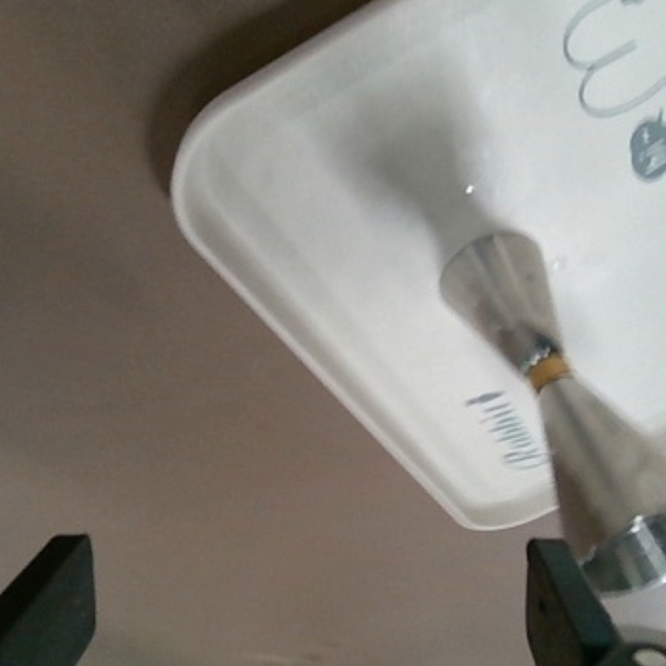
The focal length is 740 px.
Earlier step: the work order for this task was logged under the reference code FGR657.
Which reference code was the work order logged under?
The work order was logged under the reference code FGR657.
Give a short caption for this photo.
Robot gripper above a tray and jigger
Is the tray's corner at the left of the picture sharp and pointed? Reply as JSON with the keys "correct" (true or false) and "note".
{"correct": false, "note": "The tray's corner at the left is rounded, not sharp and pointed."}
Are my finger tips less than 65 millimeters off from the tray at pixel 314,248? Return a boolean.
false
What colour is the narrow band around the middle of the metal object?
Orange-gold
